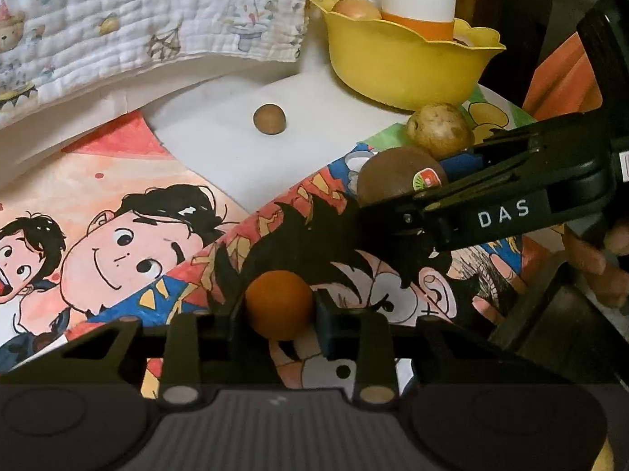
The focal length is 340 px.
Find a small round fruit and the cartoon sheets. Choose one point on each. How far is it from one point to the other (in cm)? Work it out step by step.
Small round fruit: pixel (278, 303), depth ≈ 14.3 cm
Cartoon sheets: pixel (104, 238), depth ≈ 20.4 cm
Gap across the image ≈ 12.0 cm
Depth gap = 20.4 − 14.3 = 6.1 cm
Straight-line distance = √(gap across the image² + depth gap²) = √(12.0² + 6.1²) = 13.5 cm
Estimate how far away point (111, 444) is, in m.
0.04
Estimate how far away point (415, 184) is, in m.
0.18
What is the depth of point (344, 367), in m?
0.15
